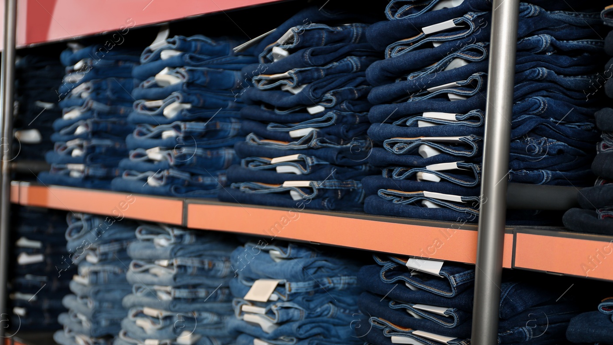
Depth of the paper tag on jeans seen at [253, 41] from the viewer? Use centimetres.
160.1 cm
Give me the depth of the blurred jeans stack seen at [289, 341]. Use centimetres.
149.8 cm
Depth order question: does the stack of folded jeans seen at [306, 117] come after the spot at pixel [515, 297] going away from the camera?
yep
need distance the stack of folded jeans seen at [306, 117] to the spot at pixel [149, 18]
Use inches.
14.8 in
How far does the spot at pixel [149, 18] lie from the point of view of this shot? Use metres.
1.615 m
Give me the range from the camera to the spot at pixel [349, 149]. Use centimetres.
146.9 cm
